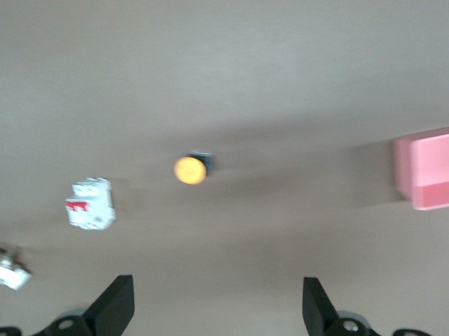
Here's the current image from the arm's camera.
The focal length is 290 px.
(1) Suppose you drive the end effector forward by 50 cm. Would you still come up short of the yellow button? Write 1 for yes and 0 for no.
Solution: 0
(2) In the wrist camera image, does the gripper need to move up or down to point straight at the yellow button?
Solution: up
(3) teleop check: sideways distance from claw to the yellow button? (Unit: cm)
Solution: left 5.7 cm
